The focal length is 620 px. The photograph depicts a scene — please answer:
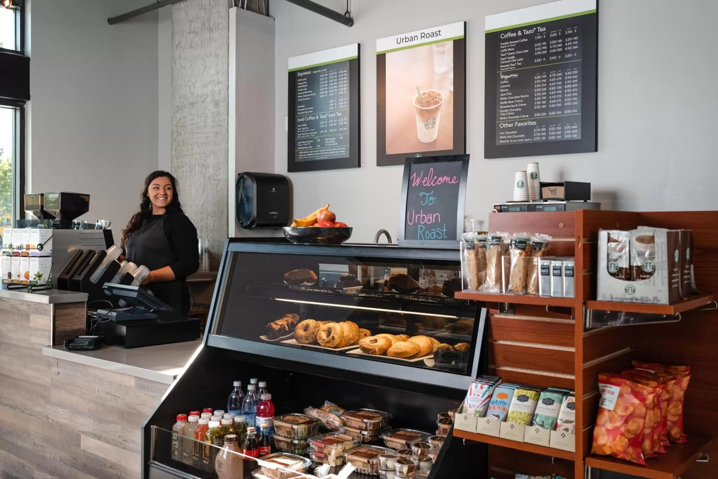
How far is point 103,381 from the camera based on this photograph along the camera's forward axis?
282 centimetres

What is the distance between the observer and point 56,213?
160 inches

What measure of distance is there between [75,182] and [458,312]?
5.01 meters

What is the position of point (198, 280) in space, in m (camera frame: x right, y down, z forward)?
(-1.38, 0.36, 5.36)

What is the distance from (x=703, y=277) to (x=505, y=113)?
2601 mm

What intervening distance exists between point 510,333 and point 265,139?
4.10 m

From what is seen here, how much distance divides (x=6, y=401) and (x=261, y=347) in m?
2.01

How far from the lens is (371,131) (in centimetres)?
503

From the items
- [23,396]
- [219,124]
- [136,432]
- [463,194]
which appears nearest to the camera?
[463,194]

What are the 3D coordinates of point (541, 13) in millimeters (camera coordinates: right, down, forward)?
(1190, -1473, 4055)

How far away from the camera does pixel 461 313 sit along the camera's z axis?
2090mm

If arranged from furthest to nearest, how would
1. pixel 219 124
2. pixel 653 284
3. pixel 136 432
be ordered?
1. pixel 219 124
2. pixel 136 432
3. pixel 653 284

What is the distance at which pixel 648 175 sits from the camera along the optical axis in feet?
12.3

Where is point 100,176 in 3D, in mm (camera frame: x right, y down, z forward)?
(-2560, -620, 6160)

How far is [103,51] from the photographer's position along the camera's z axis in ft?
20.2

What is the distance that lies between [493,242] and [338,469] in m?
0.99

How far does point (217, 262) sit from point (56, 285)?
194cm

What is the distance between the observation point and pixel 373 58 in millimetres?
4973

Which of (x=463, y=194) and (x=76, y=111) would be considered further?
(x=76, y=111)

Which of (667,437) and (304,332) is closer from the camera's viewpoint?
(667,437)

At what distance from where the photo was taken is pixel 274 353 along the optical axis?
2.36 m

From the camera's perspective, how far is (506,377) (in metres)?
1.95
